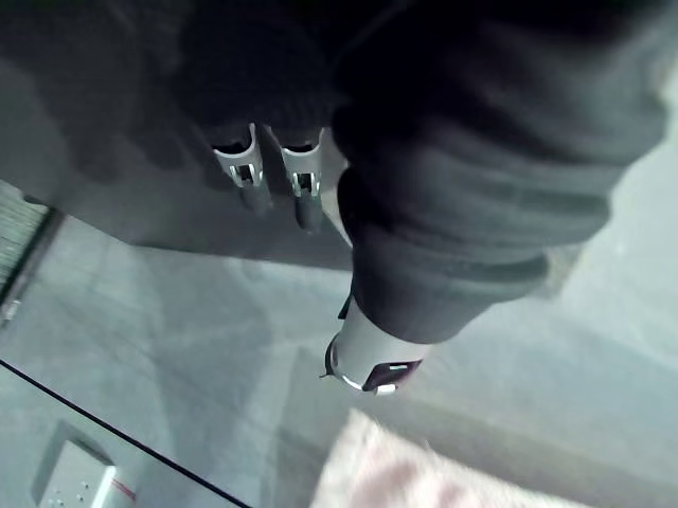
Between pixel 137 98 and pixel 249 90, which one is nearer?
pixel 249 90

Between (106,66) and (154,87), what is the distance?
0.019 metres

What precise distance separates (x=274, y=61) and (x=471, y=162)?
49 millimetres

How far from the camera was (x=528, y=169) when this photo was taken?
2.41 inches

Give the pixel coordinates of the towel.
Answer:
[424, 477]

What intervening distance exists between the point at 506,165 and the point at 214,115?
7.7 cm

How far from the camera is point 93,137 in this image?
0.186m

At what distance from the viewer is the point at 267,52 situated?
70 millimetres

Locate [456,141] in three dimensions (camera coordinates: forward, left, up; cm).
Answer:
(6.2, -2.1, 2.4)

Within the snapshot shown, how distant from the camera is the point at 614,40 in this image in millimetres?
47

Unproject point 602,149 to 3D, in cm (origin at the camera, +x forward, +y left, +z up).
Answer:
(6.2, -4.9, 2.2)

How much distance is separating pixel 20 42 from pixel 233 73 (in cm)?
12.0

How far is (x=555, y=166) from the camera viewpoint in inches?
2.45

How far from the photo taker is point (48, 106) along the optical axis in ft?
0.551

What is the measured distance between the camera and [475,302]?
0.278 ft

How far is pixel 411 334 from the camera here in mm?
101

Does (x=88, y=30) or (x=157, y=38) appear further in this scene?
(x=88, y=30)

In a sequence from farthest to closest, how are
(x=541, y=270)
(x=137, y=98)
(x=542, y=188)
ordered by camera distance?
1. (x=137, y=98)
2. (x=541, y=270)
3. (x=542, y=188)
